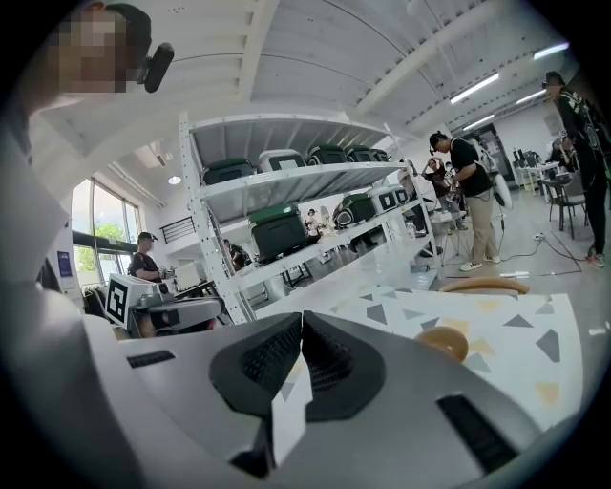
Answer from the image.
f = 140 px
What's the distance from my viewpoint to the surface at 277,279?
I'd estimate 342.1 centimeters.

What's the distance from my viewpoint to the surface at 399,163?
I'd estimate 122.2 centimeters.

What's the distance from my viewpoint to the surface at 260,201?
I'd estimate 101.5 centimeters.

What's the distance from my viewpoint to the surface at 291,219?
I'd estimate 74.4 centimeters.

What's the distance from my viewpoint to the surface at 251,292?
I'd estimate 303.5 centimeters.

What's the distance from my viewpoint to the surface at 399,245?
I'd estimate 146.0 centimeters.

